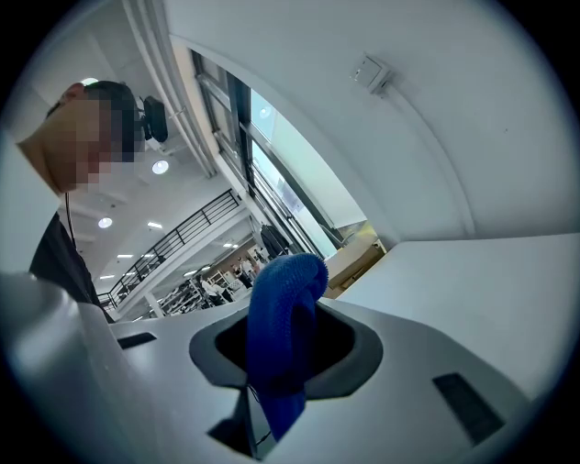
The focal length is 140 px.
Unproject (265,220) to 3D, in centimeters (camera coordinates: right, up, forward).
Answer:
(-71.4, 33.7, 400.6)

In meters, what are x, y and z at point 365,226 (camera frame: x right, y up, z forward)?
(0.665, 0.043, 1.128)

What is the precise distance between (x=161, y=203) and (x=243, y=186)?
3433mm

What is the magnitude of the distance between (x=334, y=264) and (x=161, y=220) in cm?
609.8

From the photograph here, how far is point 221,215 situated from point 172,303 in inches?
150.86

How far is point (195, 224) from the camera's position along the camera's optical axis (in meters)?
4.508

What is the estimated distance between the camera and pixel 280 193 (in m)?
2.165

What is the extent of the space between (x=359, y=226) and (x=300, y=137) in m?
0.954

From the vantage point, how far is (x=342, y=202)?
3.869 feet

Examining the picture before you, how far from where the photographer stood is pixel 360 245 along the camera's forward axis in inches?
23.44

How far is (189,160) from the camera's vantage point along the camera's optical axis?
4176 millimetres

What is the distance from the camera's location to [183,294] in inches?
159.64

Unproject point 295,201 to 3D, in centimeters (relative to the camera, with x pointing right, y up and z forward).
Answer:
(7.0, 42.5, 187.9)

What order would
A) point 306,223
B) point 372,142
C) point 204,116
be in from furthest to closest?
point 204,116 > point 306,223 > point 372,142

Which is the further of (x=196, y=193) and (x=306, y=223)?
(x=196, y=193)

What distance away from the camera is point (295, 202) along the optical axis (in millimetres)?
1891

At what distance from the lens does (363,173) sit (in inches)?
17.72

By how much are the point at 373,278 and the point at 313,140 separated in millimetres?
590

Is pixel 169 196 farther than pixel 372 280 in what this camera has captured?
Yes

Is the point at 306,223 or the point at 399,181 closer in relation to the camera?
the point at 399,181

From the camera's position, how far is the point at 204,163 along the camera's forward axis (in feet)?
13.479

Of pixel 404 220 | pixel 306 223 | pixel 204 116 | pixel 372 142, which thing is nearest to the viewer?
pixel 372 142

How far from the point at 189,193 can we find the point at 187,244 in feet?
6.345
